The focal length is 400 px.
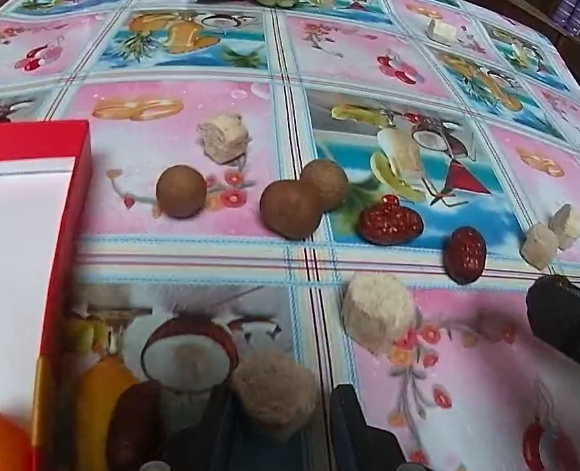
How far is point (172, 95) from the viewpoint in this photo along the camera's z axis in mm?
228

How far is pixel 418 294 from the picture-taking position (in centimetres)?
16.6

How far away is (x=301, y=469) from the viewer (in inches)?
4.40

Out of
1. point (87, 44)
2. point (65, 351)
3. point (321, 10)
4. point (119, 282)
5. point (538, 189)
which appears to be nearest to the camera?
point (65, 351)

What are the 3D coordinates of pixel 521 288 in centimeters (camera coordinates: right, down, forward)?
(12.1, 2.3, 18.1)

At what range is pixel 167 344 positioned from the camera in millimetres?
131

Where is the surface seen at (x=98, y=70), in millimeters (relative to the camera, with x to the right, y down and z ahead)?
(-131, -121, 241)

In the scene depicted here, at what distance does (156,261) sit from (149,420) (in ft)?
0.218

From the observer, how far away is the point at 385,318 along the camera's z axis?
13.4 cm

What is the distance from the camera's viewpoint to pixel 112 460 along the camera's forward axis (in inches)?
3.72

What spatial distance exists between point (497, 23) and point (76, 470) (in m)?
0.693

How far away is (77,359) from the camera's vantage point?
0.121 m

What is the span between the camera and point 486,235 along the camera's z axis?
20.0cm

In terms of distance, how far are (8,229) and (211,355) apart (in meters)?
0.108

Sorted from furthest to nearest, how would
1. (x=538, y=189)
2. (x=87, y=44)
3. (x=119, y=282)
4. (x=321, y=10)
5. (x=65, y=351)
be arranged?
(x=321, y=10) > (x=87, y=44) > (x=538, y=189) > (x=119, y=282) > (x=65, y=351)

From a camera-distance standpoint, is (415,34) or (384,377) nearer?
(384,377)

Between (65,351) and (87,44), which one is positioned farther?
(87,44)

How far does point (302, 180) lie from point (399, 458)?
11.8cm

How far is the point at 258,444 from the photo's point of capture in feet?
0.378

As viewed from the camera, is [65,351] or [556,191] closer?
[65,351]

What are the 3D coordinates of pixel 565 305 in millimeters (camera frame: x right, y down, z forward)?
(88, 19, 104)

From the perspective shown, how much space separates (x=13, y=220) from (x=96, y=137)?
0.223 feet

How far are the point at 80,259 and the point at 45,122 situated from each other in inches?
2.65
